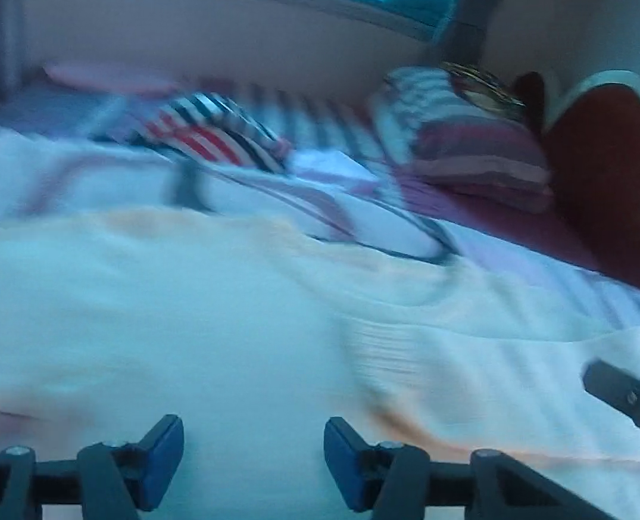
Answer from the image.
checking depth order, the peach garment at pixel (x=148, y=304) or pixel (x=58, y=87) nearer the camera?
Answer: peach garment at pixel (x=148, y=304)
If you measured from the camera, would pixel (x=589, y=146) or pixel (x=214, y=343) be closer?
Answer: pixel (x=214, y=343)
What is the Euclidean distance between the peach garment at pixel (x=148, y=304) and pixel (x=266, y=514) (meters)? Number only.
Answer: 0.13
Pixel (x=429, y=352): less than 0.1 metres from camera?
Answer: Nope
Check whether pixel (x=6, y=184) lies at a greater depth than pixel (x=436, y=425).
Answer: Yep
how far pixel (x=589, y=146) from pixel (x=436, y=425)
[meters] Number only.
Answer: 1.46
